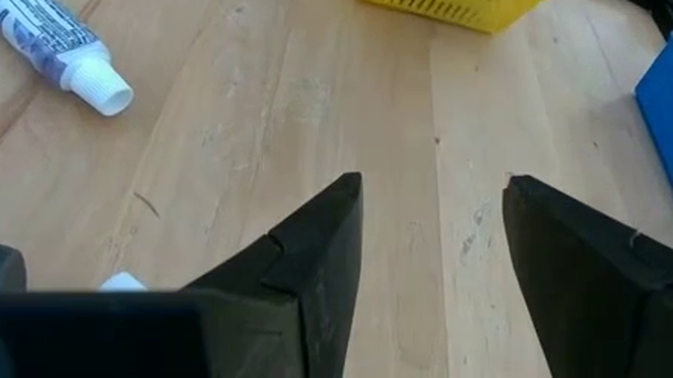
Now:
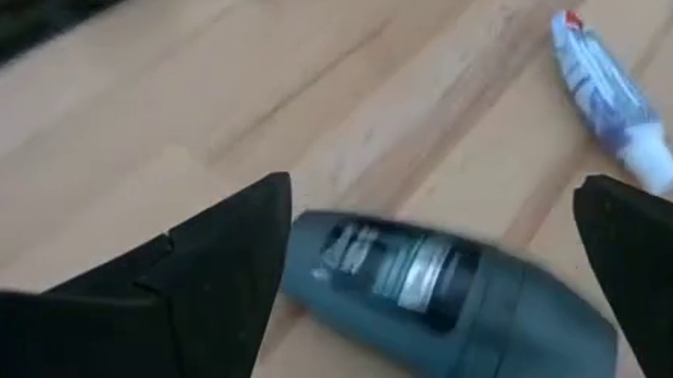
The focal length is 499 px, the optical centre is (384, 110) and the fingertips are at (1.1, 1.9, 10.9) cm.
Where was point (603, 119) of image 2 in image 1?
[34, 48]
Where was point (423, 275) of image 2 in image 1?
out of view
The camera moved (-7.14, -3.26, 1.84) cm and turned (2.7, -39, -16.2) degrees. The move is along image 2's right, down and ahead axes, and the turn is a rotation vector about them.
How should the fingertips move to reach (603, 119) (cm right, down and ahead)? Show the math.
In image 1: (34, 48)
Lens distortion: small
Corrected for the turn = (34, 48) rotated by (-2.7, 39, 16.2) degrees = (437, 46)
Parallax in x = 437 − 603 = -166 px
Pixels from centre = 437 − 384 = 53 px
Depth = (focal length × move right − pixels from centre × move ahead) ÷ parallax = (499 × (-7.14) − 53 × 1.84) ÷ (-166) = (-3562.86 − 97.52) ÷ (-166) = -3660.38 ÷ (-166) = 22.1 cm
Right of the camera = (x − centre x) × depth ÷ focal length = (603 − 384) × 22.1 ÷ 499 = 9.7 cm
Down from the camera = (y − centre y) × depth ÷ focal length = (119 − 110) × 22.1 ÷ 499 = 0.4 cm
From the fingertips = (right, down, depth) − fingertips = (9.7, 0.4, 22.1) − (1.1, 1.9, 10.9) = (8.6, -1.5, 11.2) cm
Between the fingers? no
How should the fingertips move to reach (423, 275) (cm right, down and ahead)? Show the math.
In image 1: out of view, so can't triangulate
Estimated depth ≈ 14.8 cm
Right of the camera = (x − centre x) × depth ÷ focal length = (423 − 384) × 14.8 ÷ 499 = 1.2 cm
Down from the camera = (y − centre y) × depth ÷ focal length = (275 − 110) × 14.8 ÷ 499 = 4.9 cm
From the fingertips = (right, down, depth) − fingertips = (1.2, 4.9, 14.8) − (1.1, 1.9, 10.9) = (0.1, 3.0, 3.9) cm
Between the fingers? no
